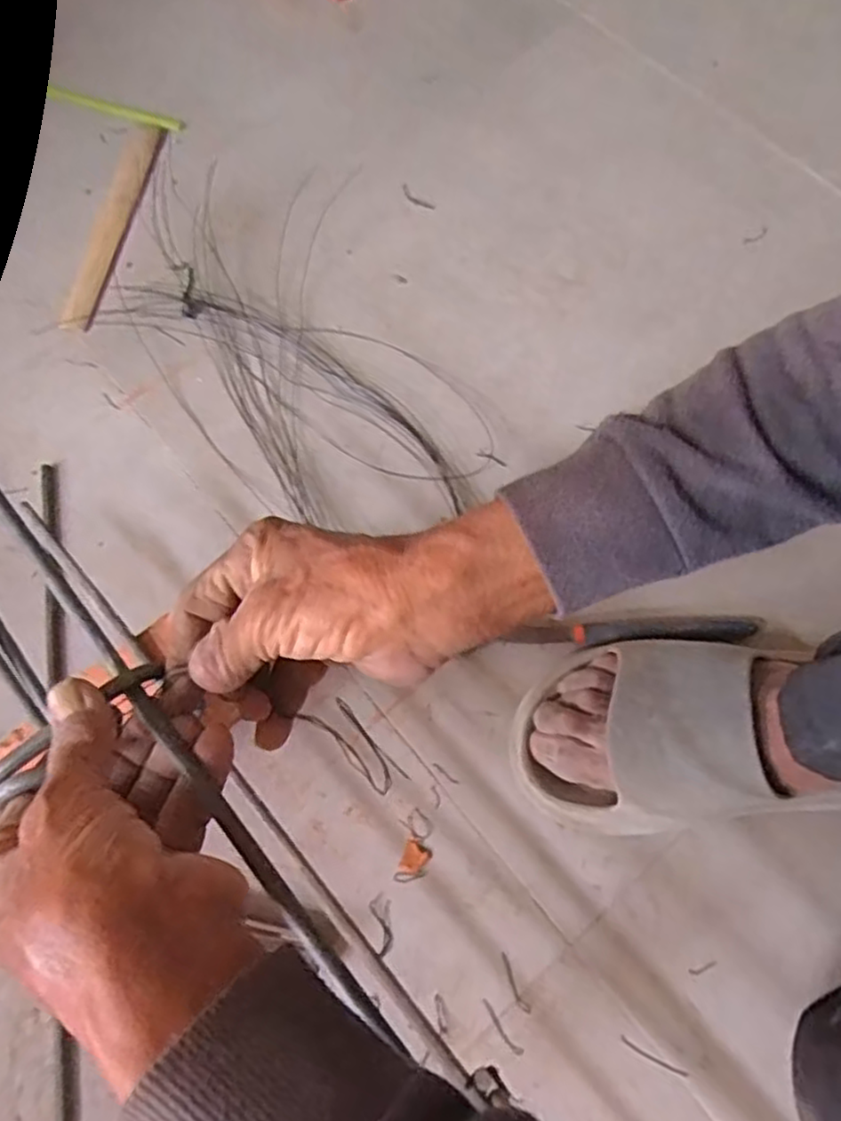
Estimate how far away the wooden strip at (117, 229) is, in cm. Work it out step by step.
Opposite edges: (150, 127), (70, 329)
True span: about 19.5 cm
Span in pixels = sqrt((150 - 70)^2 + (329 - 127)^2) = 217 px
Focal length: about 710 px
Depth = focal length * true span / span in pixels = 710 * 19.5 / 217 = 63.8 cm
